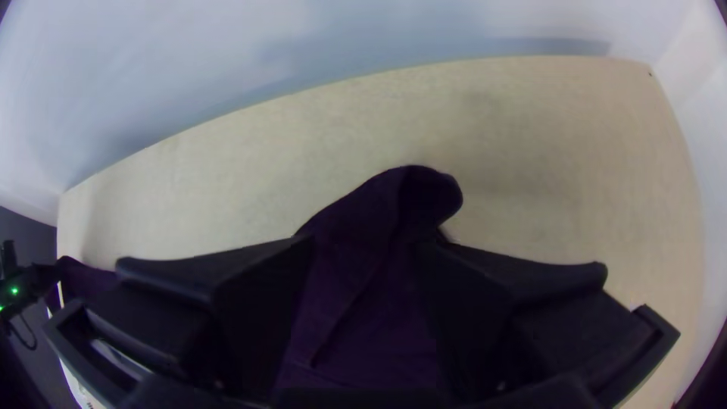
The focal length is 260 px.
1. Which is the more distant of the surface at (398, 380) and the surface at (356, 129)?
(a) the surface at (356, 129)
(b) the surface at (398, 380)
a
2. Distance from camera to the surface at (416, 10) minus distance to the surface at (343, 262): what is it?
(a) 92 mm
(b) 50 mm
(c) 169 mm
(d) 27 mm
b
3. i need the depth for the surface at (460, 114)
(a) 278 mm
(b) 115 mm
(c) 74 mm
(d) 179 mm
d
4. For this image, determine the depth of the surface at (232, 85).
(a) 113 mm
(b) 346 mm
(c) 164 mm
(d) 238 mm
d
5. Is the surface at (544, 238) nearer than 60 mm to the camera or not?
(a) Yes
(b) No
b
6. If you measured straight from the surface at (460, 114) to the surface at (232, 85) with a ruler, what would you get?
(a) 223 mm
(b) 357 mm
a
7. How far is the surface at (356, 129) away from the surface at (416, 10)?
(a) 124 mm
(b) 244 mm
a
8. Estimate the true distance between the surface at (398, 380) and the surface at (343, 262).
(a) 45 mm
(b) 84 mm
b
